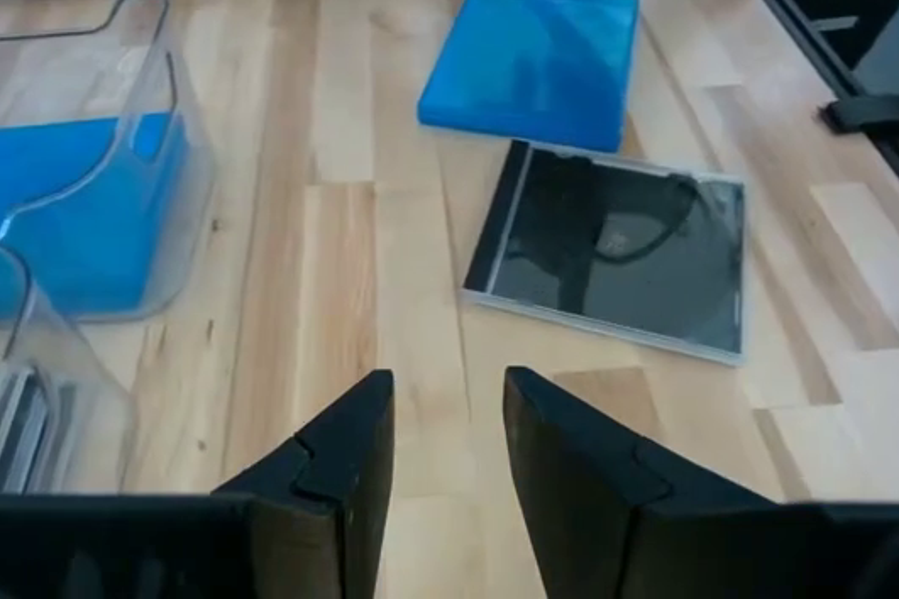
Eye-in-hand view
What's the distance from the claw tips to the blue case located at (x=529, y=80)?
35.7 centimeters from the fingertips.

